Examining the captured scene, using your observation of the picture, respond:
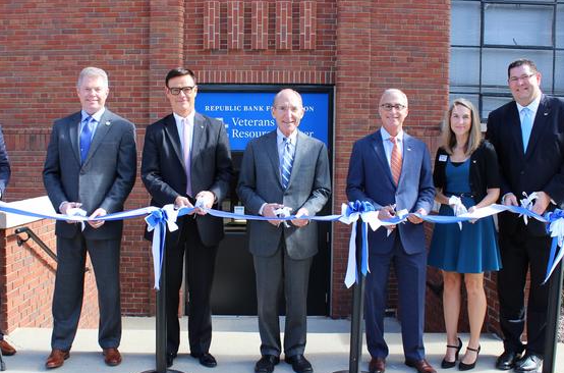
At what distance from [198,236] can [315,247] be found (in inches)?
34.4

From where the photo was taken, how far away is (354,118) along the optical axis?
7.37 m

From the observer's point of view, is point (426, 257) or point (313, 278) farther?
point (313, 278)

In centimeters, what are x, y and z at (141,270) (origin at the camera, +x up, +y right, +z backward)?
(-106, -179, -739)

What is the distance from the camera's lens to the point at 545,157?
4.33 meters

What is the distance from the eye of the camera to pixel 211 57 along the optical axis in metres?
7.37

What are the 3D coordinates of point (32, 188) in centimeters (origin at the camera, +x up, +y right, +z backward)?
(-2, -319, -745)

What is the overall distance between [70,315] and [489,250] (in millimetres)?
3153

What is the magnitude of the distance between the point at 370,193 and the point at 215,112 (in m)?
3.62

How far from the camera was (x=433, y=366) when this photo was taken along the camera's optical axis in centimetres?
448

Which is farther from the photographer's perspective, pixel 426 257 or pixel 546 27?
pixel 546 27

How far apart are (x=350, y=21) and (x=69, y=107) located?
3667 mm

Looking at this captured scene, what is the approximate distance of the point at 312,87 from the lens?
24.5 feet

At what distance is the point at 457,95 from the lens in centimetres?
825

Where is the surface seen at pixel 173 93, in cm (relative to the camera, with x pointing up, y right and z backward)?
(68, -79, -431)

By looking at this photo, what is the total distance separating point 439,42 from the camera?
7.51 meters

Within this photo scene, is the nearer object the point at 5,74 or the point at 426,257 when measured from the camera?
the point at 426,257

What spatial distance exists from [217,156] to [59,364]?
76.8 inches

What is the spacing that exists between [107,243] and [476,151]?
2.80 metres

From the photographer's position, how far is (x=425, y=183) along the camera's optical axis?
4379mm

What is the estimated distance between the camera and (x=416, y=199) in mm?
4323
